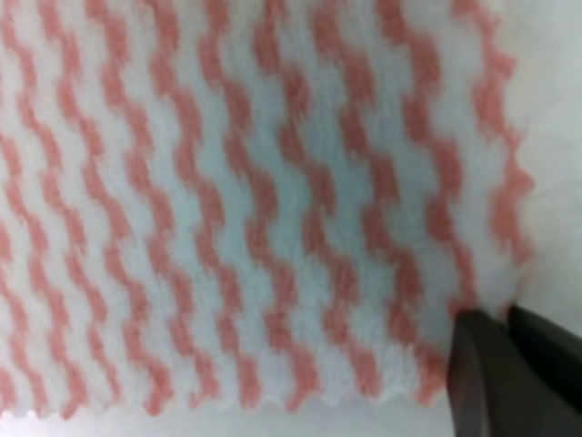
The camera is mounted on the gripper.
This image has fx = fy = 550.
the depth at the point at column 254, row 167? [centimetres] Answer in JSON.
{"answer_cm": 13.2}
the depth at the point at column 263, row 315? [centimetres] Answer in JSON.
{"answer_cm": 13.8}
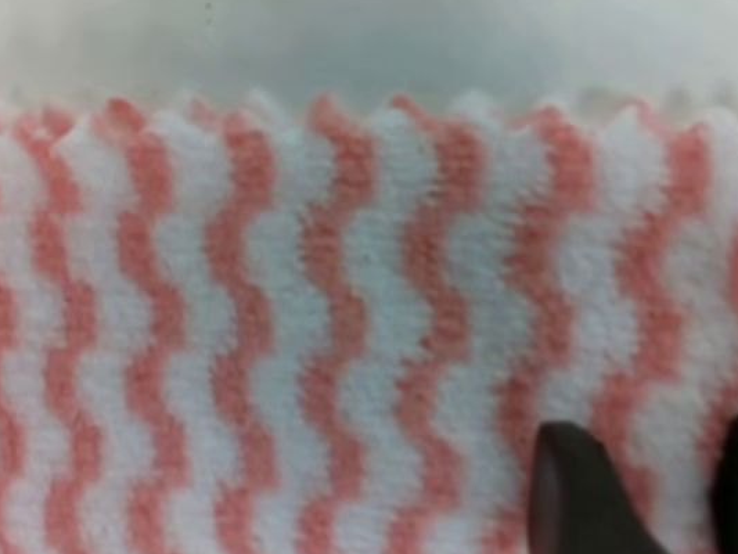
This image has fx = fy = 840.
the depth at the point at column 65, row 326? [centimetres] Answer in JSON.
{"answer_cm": 12.8}
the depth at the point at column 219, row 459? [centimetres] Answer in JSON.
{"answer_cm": 12.7}
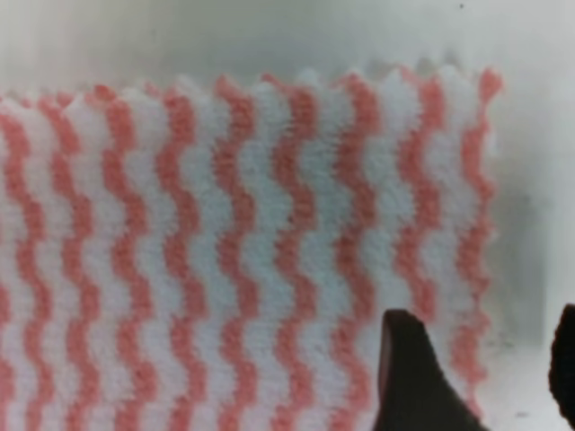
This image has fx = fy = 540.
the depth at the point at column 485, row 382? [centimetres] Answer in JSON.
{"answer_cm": 12.9}
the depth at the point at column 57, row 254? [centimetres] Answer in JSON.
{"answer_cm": 14.1}
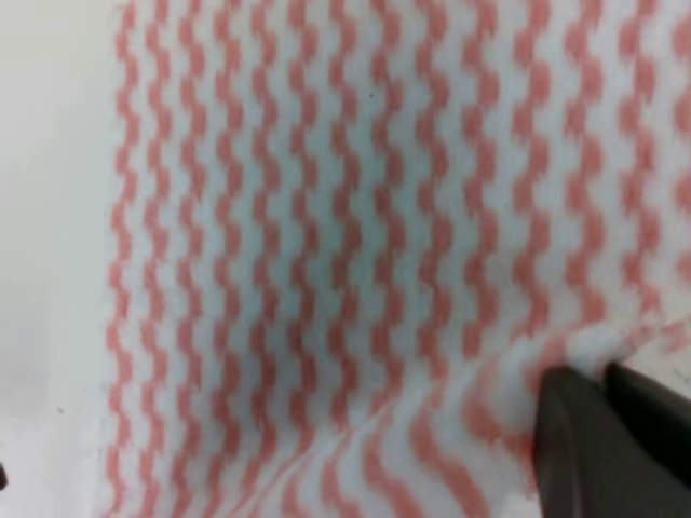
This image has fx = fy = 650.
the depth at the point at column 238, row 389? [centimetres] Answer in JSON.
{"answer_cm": 21.4}
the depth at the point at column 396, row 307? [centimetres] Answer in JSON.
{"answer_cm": 19.9}
